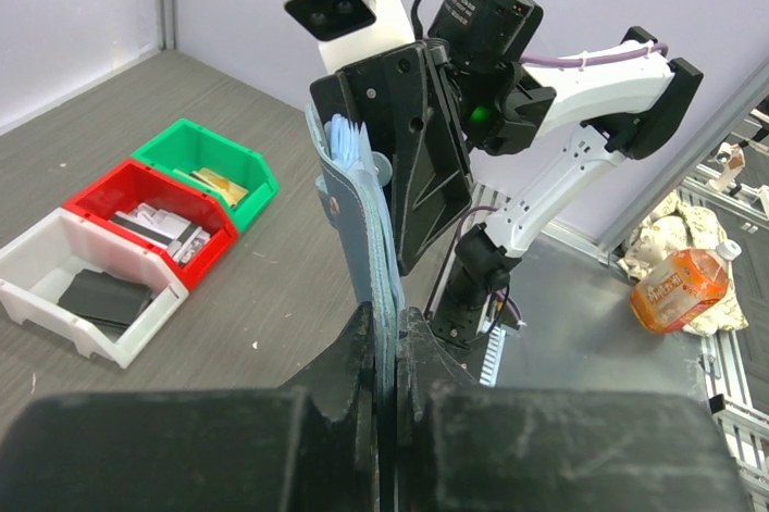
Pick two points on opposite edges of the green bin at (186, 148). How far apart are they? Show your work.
Physical size ≈ 18.4 cm
Opposite edges: (163, 133), (266, 205)
Apparent size = sqrt((266 - 163)^2 + (205 - 133)^2) = 126 px
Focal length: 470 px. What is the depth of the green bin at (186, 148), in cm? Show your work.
Distance = focal length * physical size / apparent size = 470 * 18.4 / 126 = 68.6 cm
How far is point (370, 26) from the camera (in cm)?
26.4
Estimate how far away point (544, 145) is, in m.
0.89
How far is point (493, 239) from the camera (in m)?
0.66
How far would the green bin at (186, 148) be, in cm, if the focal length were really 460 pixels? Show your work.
Distance = focal length * physical size / apparent size = 460 * 18.4 / 126 = 67.2 cm
